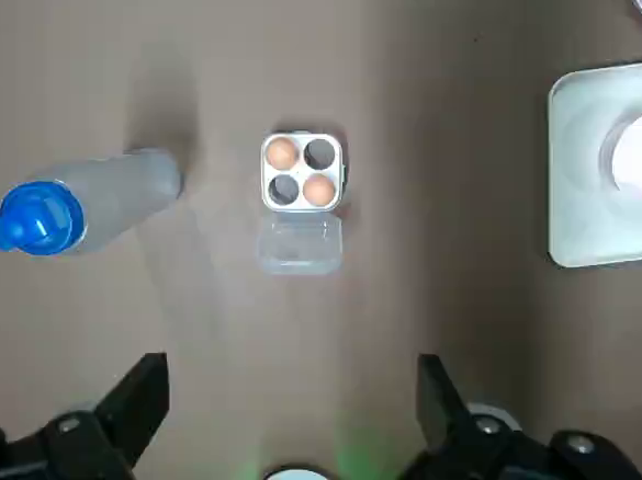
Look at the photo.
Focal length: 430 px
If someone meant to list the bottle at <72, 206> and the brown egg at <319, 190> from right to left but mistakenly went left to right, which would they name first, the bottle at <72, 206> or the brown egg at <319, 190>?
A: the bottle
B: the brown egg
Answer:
A
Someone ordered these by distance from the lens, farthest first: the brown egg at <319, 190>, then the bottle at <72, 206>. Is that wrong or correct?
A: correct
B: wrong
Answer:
A
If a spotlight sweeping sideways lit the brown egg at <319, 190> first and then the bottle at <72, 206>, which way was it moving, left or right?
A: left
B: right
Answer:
A
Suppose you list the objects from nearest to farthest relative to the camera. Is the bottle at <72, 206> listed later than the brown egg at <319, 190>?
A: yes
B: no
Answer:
B
